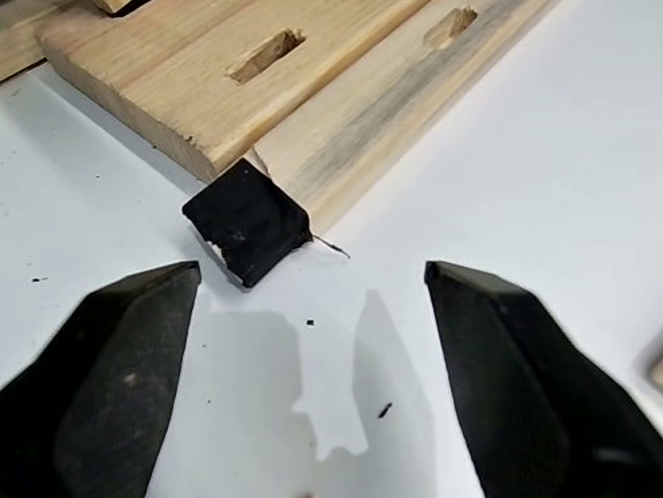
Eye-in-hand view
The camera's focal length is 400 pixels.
Comparing pixel (x=110, y=51) with pixel (x=224, y=240), the nearer to the camera is pixel (x=224, y=240).
Measured from the camera, the closer of pixel (x=0, y=194) and pixel (x=286, y=493) is pixel (x=286, y=493).
Pixel (x=479, y=78) appears at a camera distance of 166 mm.
Pixel (x=316, y=23) has a depth from the camera of 158 mm.
Judging by eye, pixel (x=470, y=74) is 161 mm from the camera.
